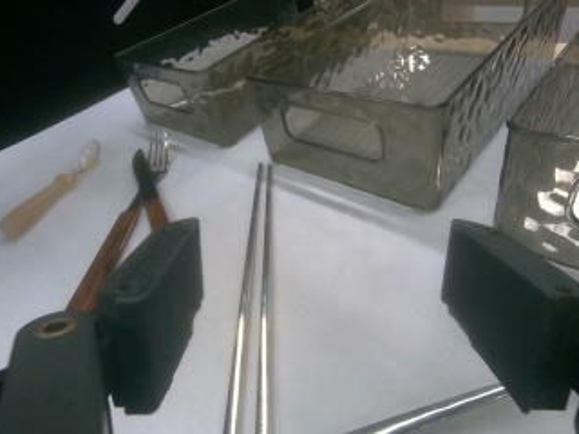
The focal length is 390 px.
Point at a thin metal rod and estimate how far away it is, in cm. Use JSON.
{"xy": [435, 413], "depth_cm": 15.7}
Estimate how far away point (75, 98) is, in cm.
64.4
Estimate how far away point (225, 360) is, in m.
0.21
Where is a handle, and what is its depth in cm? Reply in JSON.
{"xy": [24, 214], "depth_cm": 33.8}
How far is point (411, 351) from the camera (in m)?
0.19
